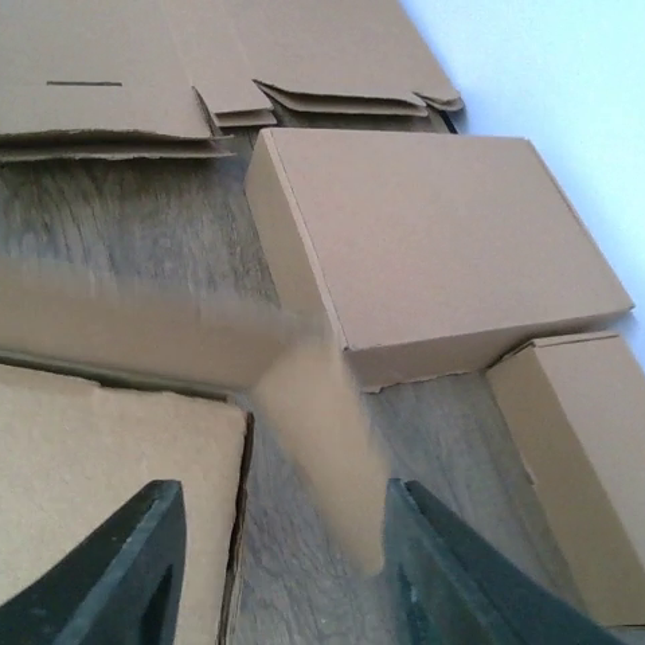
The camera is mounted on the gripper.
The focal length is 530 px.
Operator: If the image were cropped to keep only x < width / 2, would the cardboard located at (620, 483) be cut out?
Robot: Yes.
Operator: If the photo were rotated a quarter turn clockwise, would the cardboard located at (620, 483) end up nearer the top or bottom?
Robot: Bottom.
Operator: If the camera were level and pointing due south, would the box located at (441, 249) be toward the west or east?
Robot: West.
